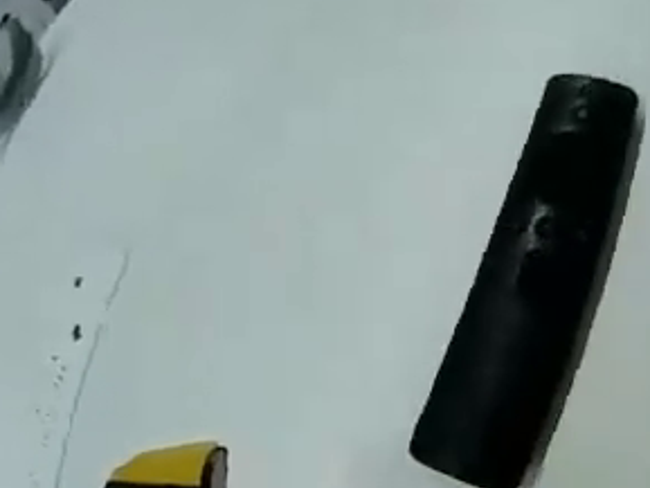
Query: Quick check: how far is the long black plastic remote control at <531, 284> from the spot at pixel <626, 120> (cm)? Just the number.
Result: 7.6
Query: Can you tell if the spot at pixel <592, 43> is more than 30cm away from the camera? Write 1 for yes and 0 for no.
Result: 0
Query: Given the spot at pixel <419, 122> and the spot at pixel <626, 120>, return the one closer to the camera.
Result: spot at pixel <626, 120>
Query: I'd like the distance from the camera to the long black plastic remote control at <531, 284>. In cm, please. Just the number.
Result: 14.2
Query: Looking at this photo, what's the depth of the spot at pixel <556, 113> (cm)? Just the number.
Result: 15.8
